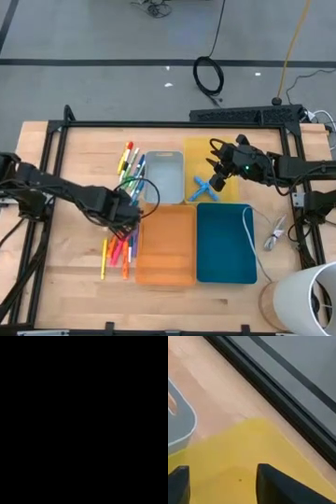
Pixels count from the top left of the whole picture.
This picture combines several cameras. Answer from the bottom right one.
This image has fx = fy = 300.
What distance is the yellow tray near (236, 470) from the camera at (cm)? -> 31.5 cm.
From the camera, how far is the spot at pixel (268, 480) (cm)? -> 9.3 cm.
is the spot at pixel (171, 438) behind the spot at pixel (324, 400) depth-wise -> No.
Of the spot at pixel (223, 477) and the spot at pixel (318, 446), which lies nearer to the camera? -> The spot at pixel (223, 477).
